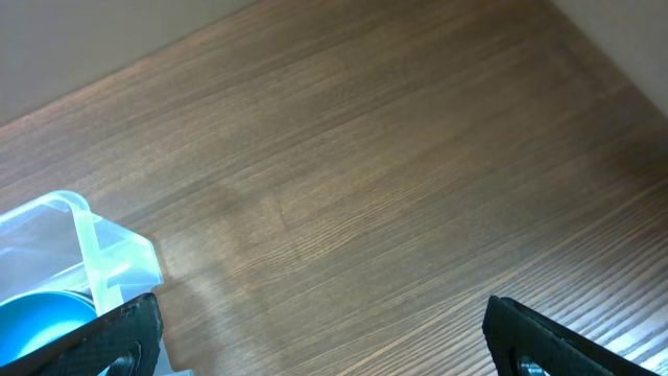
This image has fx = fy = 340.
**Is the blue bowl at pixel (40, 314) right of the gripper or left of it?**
Left.

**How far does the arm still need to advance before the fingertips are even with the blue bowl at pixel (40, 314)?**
18.8 centimeters.

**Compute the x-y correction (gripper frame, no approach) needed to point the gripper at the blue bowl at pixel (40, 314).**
Left by 30.4 centimeters, down by 19.5 centimeters.

